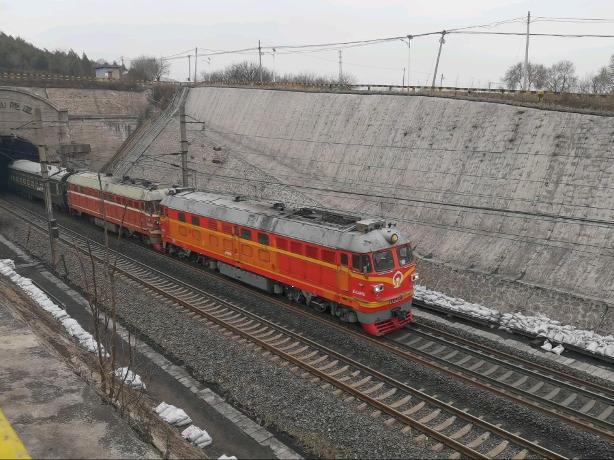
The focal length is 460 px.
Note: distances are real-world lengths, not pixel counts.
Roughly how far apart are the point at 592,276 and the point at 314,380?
442 inches

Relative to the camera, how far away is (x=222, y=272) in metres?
21.1

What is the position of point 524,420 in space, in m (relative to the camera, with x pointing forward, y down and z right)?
(10.65, 4.48, 5.12)

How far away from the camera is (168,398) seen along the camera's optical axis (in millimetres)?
12049

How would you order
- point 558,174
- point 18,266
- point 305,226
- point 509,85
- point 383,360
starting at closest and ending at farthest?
point 383,360, point 305,226, point 558,174, point 18,266, point 509,85

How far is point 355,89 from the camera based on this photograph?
34595mm

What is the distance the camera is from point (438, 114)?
2639 cm

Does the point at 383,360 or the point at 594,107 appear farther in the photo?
the point at 594,107

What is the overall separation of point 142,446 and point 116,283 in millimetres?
13689

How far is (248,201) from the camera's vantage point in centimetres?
2083

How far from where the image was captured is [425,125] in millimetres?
26533

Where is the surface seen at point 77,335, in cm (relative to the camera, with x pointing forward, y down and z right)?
(1573, 352, -762)

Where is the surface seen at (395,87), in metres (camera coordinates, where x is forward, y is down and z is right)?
(30.78, -9.55, 5.93)

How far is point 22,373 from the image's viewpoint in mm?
10514

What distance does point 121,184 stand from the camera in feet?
91.3

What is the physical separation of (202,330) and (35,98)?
1337 inches

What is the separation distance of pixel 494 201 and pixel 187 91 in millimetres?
39319

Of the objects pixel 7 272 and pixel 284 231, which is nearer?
pixel 284 231

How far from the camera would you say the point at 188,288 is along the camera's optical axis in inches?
783

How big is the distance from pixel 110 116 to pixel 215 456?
44.3 meters

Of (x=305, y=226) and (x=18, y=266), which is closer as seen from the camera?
(x=305, y=226)

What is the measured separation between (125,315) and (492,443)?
1304 cm

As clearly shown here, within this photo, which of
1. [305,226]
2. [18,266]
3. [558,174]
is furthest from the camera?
[18,266]
